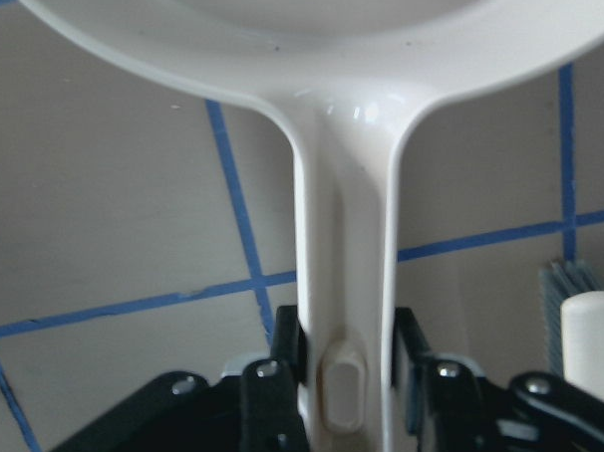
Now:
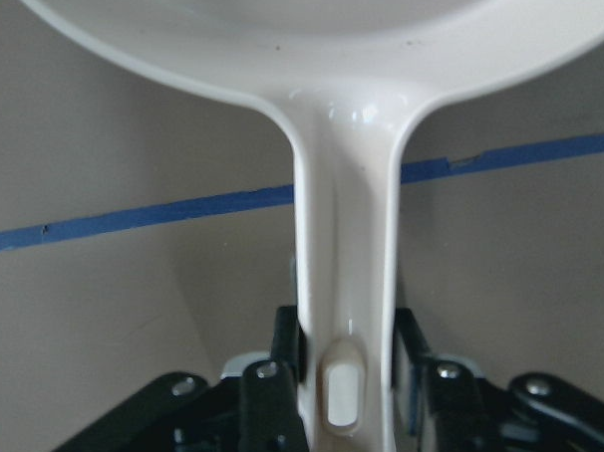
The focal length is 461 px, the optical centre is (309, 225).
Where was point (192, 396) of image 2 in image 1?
on the gripper
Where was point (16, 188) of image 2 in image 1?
hidden
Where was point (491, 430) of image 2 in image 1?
on the gripper
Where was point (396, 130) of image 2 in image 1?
moved
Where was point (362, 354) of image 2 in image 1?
moved
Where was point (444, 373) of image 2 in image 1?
on the gripper
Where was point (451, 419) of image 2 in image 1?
on the gripper
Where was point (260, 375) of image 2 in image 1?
on the gripper
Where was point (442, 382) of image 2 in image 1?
on the gripper
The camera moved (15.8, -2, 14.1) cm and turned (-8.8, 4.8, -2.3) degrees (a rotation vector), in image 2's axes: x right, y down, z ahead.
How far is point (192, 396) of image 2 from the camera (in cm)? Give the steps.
Match in image 1: it moves with the camera, so can't triangulate
Estimated depth ~ 9.9 cm
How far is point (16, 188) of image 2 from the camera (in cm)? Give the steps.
Match in image 1: hidden, so can't triangulate
Estimated depth ~ 20.7 cm
